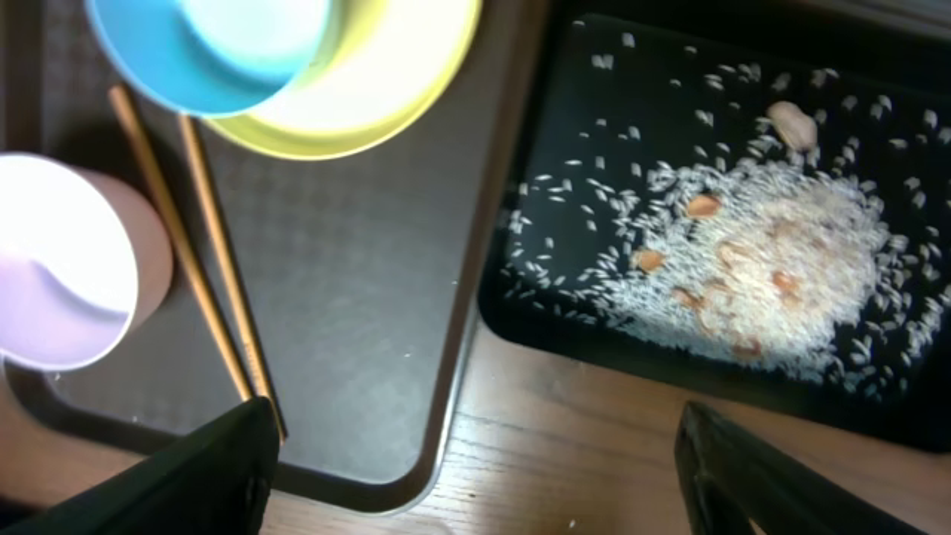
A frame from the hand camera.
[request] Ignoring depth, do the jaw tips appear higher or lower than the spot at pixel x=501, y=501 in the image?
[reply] higher
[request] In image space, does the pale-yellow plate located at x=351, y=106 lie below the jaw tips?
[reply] no
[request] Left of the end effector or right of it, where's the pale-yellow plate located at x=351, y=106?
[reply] left
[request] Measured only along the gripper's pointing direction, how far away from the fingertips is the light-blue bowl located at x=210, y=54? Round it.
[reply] approx. 22 cm
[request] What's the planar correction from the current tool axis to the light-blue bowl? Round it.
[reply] left by 15 cm, up by 7 cm
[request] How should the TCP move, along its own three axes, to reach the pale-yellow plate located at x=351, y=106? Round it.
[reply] left by 7 cm, up by 4 cm, forward by 21 cm
